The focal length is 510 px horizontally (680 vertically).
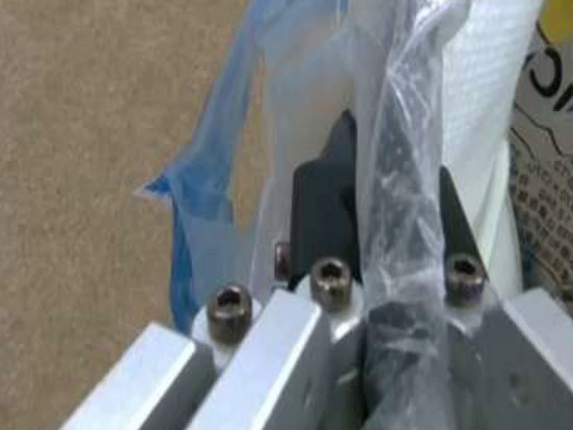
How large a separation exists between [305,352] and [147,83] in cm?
42.5

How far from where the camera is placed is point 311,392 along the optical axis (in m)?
0.092

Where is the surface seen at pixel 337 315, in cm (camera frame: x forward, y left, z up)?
(10.3, -1.1, -1.5)

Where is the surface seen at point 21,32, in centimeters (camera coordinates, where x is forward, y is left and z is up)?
(46.1, 24.2, 12.5)

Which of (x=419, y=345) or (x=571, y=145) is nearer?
(x=419, y=345)

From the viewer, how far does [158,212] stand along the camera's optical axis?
45.0 cm

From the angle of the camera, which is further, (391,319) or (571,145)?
(571,145)

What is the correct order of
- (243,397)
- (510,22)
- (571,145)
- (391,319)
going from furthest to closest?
(571,145)
(510,22)
(391,319)
(243,397)

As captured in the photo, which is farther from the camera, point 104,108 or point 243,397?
point 104,108

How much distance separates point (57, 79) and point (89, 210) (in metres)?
0.099

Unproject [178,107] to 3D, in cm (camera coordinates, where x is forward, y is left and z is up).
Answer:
(47.5, 10.1, 7.7)

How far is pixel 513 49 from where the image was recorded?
7.09 inches

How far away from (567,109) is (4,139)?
1.410 feet

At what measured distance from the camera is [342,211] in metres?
0.123

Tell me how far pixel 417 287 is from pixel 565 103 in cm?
20.1

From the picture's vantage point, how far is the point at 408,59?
11.1 cm

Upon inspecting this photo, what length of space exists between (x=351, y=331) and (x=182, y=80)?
1.358 ft

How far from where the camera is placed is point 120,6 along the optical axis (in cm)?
48.7

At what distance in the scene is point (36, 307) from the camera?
41.3cm

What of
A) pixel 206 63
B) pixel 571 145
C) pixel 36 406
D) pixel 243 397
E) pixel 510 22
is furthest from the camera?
pixel 206 63

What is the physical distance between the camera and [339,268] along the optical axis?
4.20 inches

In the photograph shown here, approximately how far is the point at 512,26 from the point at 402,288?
0.114 m

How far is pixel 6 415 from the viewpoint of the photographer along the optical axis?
0.393 meters
